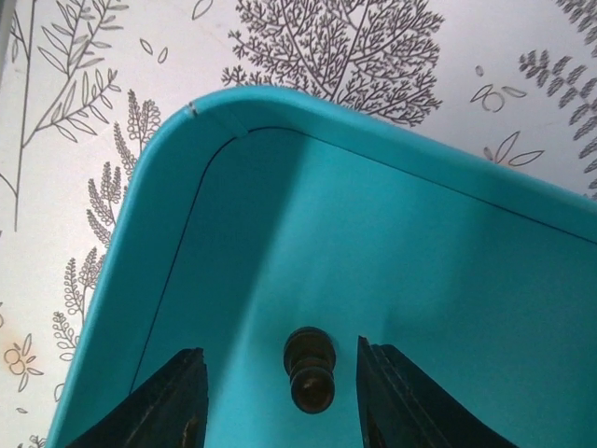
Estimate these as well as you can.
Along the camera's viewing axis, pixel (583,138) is 12.0 cm out.
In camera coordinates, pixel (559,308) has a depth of 12.3 cm.
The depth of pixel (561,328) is 12.4 cm.
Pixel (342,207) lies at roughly 11.9 cm from the camera.
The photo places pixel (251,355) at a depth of 12.3 cm.
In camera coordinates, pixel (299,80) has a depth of 11.8 cm.
